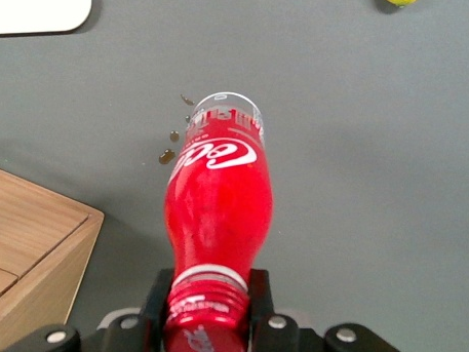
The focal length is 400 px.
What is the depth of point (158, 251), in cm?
51.7
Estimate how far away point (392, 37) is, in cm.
44.2
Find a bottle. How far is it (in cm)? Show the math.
Pixel: (220, 199)
Edge pixels: (168, 232), (267, 232)
Apparent span = 267 - 168 = 99 px
True span ≈ 4.0 cm
Distance from the camera = focal length · true span / apparent span = 400 · 4.0 / 99 = 16.2 cm
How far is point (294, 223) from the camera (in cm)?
50.1
